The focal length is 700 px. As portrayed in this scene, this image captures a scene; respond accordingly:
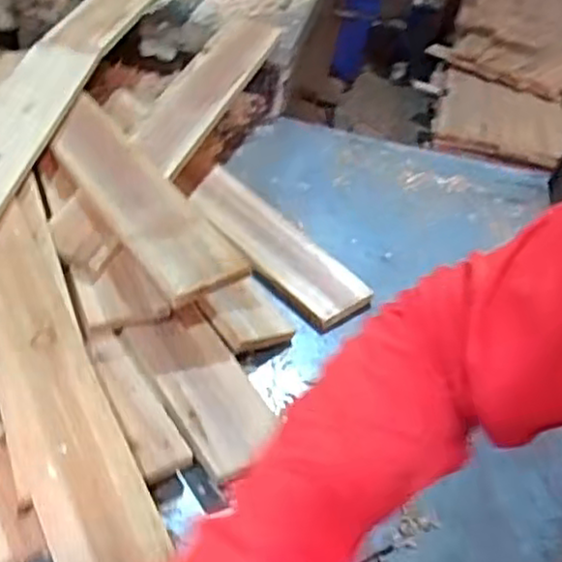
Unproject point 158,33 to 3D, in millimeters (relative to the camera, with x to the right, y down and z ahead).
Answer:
(-180, -355, 1001)

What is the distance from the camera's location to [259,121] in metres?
1.029

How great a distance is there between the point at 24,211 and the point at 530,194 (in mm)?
649

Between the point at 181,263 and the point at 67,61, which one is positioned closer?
the point at 181,263

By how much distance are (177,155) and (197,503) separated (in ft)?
1.256

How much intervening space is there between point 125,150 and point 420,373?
48.2cm

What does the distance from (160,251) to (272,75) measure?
468 mm

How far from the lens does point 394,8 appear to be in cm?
147.5

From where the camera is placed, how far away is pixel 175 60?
1050 mm

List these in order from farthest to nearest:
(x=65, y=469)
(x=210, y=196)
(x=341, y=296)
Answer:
1. (x=210, y=196)
2. (x=341, y=296)
3. (x=65, y=469)

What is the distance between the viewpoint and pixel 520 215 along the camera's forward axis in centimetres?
94.1

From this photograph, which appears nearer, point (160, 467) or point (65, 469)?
point (65, 469)

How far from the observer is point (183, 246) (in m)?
0.641

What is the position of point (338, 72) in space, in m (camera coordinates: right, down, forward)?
(0.186, -0.736, 2.550)

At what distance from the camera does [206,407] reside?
60.6 cm

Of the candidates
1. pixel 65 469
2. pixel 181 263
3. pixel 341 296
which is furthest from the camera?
pixel 341 296

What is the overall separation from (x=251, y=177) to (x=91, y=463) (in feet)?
1.634

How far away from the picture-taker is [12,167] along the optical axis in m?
0.679

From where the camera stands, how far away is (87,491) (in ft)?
1.606

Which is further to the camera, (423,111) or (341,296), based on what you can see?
(423,111)

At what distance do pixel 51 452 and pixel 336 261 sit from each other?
1.353 feet

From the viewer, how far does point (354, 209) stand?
911mm

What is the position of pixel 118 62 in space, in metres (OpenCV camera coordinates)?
(-0.247, -0.327, 1.036)
